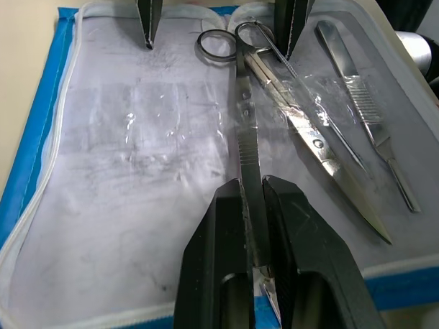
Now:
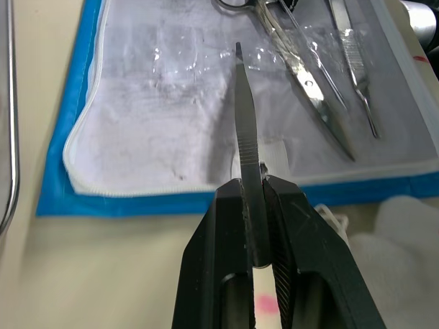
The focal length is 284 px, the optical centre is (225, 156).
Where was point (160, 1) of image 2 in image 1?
[136, 56]
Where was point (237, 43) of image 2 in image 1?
[228, 99]
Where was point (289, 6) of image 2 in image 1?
[285, 54]
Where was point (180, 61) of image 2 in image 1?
[159, 125]
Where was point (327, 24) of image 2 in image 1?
[329, 71]
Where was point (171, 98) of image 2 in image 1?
[149, 174]
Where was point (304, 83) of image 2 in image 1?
[312, 143]
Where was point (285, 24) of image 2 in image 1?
[281, 74]
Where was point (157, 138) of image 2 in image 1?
[130, 232]
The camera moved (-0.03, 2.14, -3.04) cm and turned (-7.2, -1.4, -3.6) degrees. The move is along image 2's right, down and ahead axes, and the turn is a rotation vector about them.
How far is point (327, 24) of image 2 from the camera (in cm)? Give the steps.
In image 1: (329, 71)
Lens distortion: small
Without the rotation = (329, 71) rotated by (7.2, 1.4, 3.6) degrees = (349, 37)
Disparity in x = 349 - 327 = 22 px
Pixels from centre = 349 - 225 = 124 px
Depth = (focal length × move right - pixels from centre × move ahead) / disparity = (284 × (-0.03) - 124 × (-3.04)) / 22 = (-8.52 - (-376.96)) / 22 = 368.44 / 22 = 16.7 cm
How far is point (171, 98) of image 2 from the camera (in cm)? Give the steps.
In image 1: (149, 174)
Lens distortion: small
Without the rotation = (149, 174) rotated by (7.2, 1.4, 3.6) degrees = (156, 134)
Disparity in y = 134 - 98 = 36 px
Pixels from centre = 134 - 156 = -22 px
Depth = (focal length × move down - pixels from centre × move ahead) / disparity = (284 × 2.14 - (-22) × (-3.04)) / 36 = (607.76 - 66.88) / 36 = 540.88 / 36 = 15.0 cm
